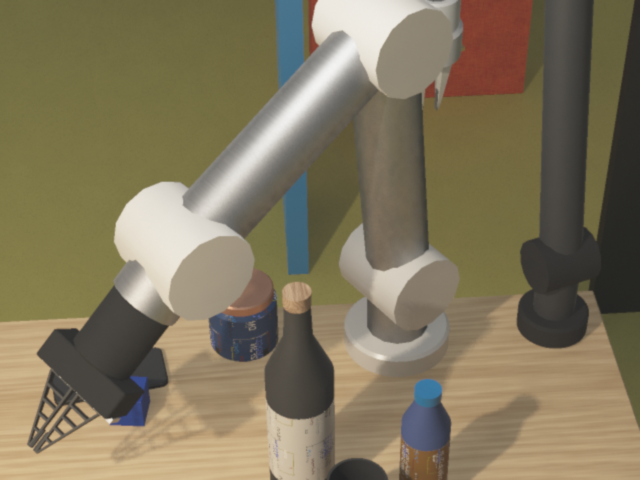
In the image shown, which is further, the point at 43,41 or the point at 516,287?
the point at 43,41

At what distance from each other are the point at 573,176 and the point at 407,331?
0.934 ft

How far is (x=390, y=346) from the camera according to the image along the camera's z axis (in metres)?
1.661

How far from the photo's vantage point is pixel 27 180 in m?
3.241

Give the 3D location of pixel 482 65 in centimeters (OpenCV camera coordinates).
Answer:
(42.7, -45.9, 344.7)

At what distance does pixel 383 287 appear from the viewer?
5.210 ft

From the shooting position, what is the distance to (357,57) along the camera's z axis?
1.355 metres

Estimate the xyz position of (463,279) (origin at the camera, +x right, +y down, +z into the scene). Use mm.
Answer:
(321, 88, 2936)

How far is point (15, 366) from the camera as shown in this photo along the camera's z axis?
1.691m

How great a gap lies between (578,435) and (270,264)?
1.470 m

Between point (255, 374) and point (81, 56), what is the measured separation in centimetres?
220.8

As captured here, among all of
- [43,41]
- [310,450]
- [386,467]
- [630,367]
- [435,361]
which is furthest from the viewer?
[43,41]

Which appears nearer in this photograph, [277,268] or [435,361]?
[435,361]

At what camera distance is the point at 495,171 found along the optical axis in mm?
3247

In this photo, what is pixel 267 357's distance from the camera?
1.698m

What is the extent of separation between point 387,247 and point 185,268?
1.092ft

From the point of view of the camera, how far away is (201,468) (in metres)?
1.555
